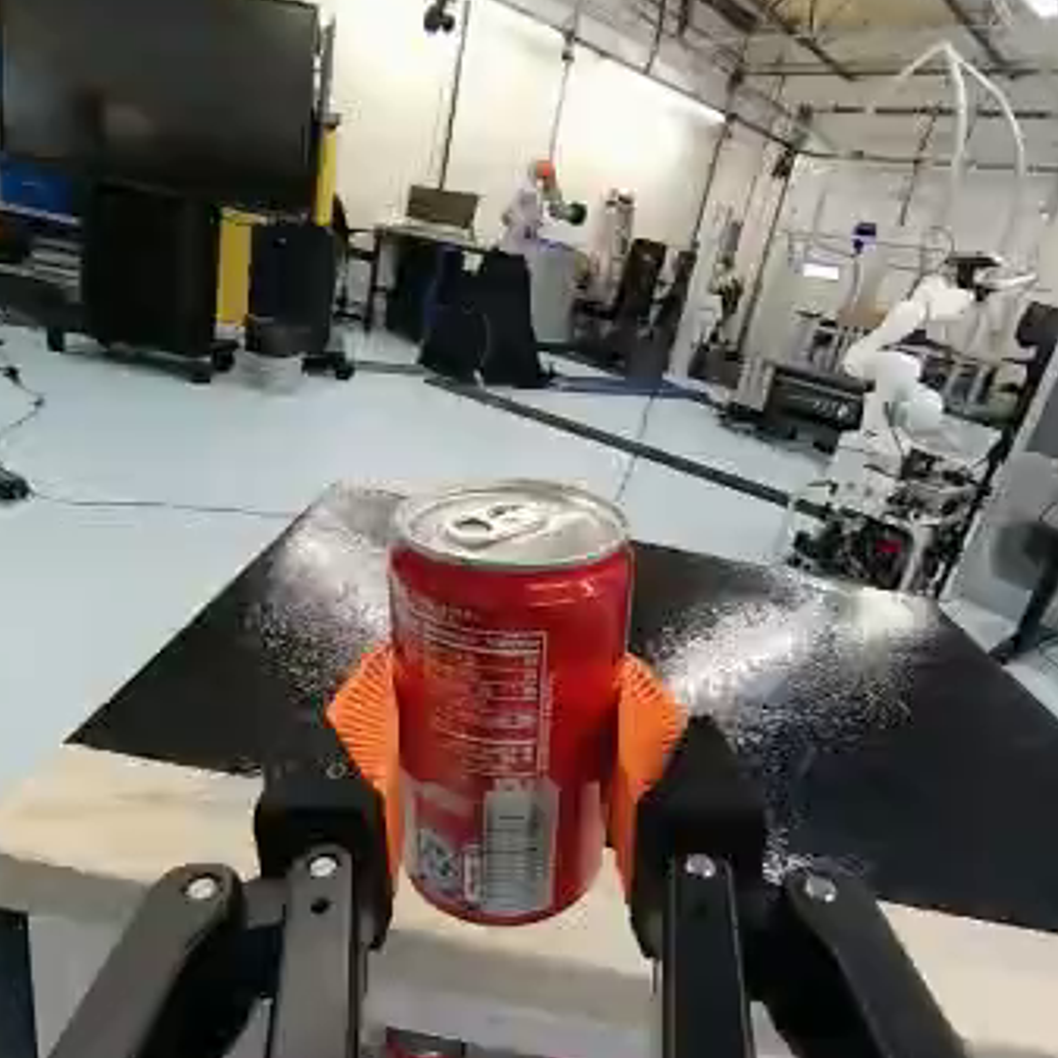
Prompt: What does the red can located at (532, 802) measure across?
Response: Approx. 5.1 cm

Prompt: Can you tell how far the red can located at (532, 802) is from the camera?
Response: Approx. 18.0 cm

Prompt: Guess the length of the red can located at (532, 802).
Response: Approx. 11.2 cm

